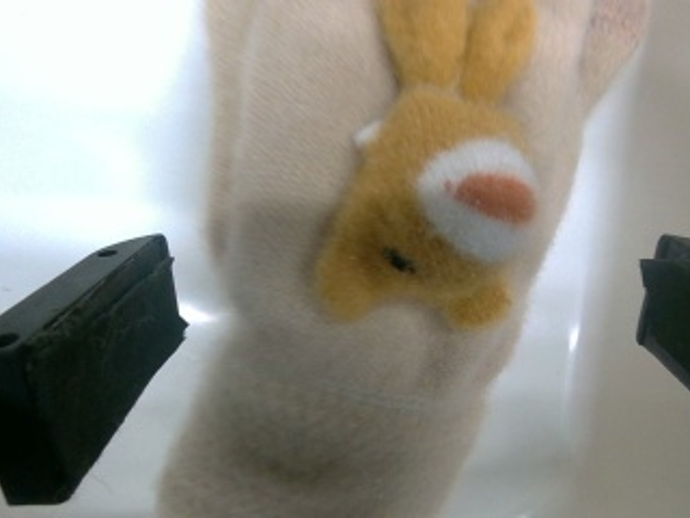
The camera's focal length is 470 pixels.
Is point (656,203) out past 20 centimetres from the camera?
nope
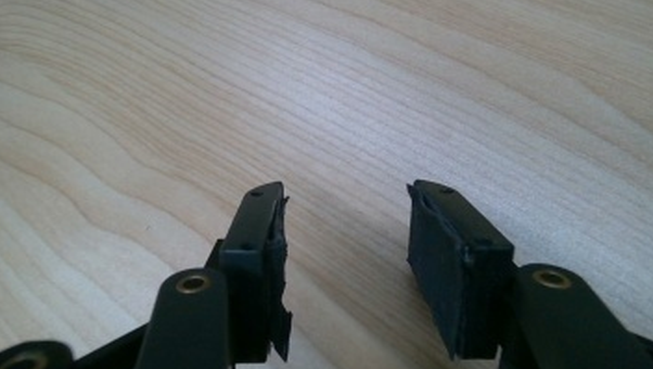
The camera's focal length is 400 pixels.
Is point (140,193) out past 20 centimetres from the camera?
nope
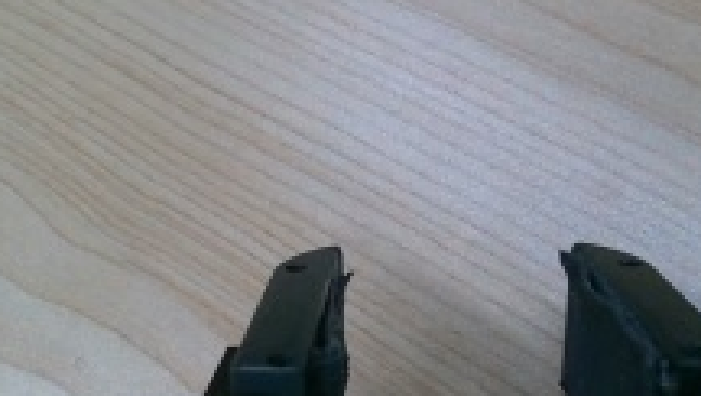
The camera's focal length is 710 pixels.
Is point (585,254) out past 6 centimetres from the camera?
yep
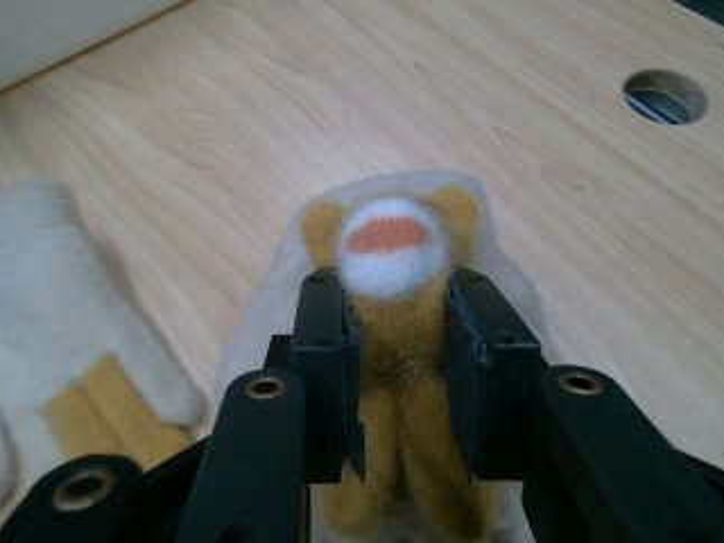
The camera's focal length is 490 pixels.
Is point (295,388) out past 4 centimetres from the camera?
yep
